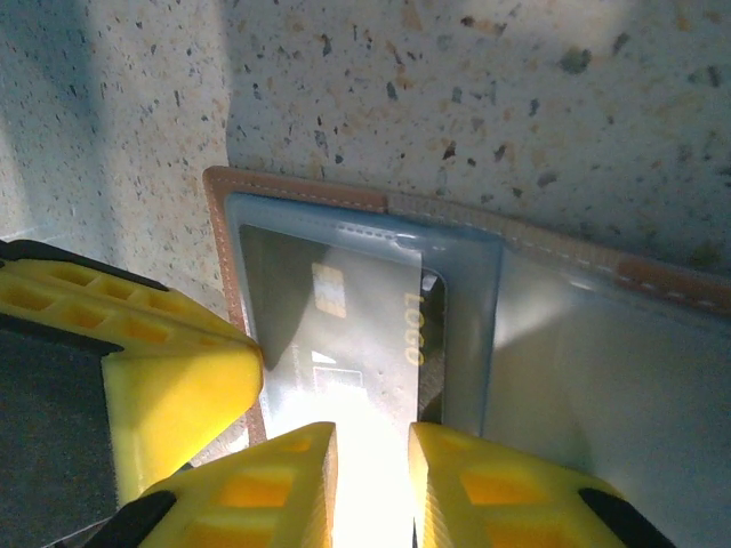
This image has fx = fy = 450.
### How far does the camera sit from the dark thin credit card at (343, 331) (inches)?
4.2 in

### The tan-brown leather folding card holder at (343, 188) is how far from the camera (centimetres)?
9.5 cm

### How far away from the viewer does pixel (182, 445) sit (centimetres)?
9.9 cm

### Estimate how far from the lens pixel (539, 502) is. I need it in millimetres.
61 mm

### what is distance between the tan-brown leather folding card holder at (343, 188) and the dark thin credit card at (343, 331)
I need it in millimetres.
33 mm

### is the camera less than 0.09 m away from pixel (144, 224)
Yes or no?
no

